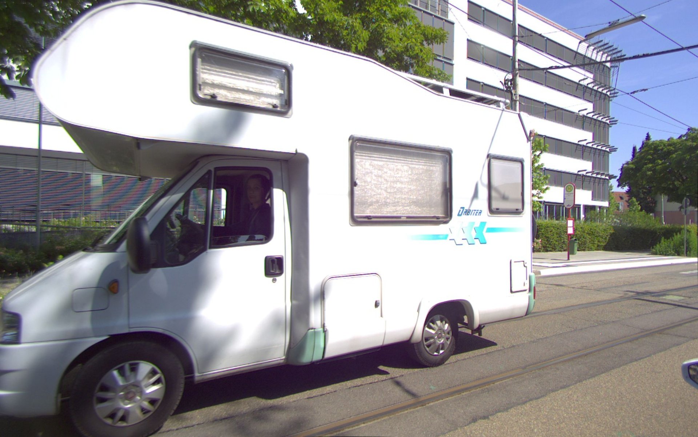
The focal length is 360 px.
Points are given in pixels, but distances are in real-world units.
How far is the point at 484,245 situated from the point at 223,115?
119 inches

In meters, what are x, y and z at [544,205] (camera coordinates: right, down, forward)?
(2.52, -0.19, 4.68)

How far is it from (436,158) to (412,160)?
304 millimetres

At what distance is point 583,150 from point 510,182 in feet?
139

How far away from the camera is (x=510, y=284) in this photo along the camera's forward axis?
4302 millimetres

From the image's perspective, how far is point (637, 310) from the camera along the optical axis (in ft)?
22.2

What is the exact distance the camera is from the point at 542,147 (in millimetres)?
4687

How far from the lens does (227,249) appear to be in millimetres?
2606

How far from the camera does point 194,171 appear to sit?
357cm

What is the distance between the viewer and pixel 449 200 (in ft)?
12.7

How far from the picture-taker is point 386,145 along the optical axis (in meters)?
3.37

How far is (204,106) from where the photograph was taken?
2560mm

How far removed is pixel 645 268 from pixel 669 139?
2151 cm

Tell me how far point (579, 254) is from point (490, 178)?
1913cm

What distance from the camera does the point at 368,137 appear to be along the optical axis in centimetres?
328

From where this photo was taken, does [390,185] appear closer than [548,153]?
Yes

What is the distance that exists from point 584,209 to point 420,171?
45217 mm

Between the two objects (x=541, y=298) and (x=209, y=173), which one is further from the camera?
(x=541, y=298)

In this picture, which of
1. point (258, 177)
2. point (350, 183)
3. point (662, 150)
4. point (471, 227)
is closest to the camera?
point (258, 177)

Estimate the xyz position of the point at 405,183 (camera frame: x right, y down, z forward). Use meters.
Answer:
(0.54, -0.36, 3.58)

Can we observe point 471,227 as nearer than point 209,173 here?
No

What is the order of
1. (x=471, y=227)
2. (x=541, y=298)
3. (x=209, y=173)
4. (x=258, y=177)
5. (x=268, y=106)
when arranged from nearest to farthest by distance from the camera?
(x=268, y=106)
(x=258, y=177)
(x=209, y=173)
(x=471, y=227)
(x=541, y=298)

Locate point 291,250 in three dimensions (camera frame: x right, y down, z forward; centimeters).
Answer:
(-51, 24, 303)
